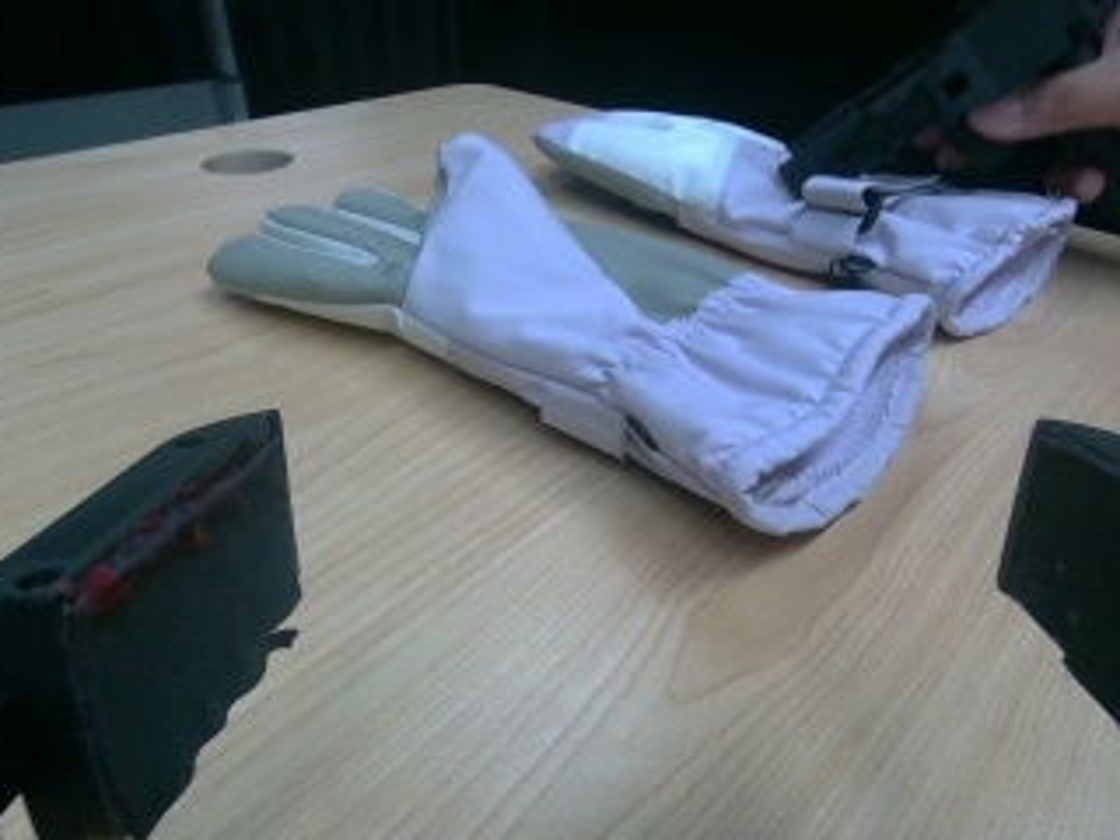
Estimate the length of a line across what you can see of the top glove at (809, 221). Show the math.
Actual size ≈ 22.7 cm
Edge pixels: (565, 167), (1047, 275)
Size in pixels = √((1047 − 565)² + (275 − 167)²) = 494 px
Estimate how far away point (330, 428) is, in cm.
22.4
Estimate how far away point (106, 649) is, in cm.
6.1
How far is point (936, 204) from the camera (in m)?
0.30
